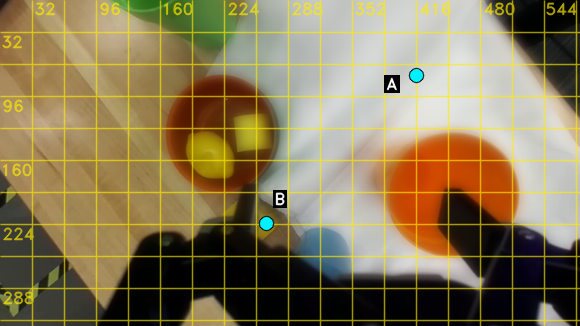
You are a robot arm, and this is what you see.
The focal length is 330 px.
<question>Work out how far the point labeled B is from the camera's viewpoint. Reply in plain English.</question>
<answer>Estimated at 35.5 centimetres.</answer>
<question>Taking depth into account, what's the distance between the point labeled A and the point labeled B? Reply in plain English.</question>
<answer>roughly 22.9 centimetres</answer>
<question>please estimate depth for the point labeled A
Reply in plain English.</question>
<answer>36.3 centimetres from the camera.</answer>
